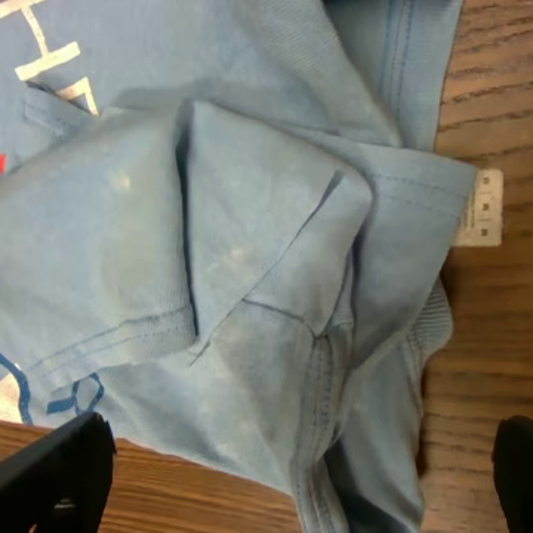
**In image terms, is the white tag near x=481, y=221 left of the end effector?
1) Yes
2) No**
2

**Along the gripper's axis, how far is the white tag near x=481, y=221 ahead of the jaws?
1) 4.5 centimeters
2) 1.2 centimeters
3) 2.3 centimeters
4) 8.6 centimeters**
4

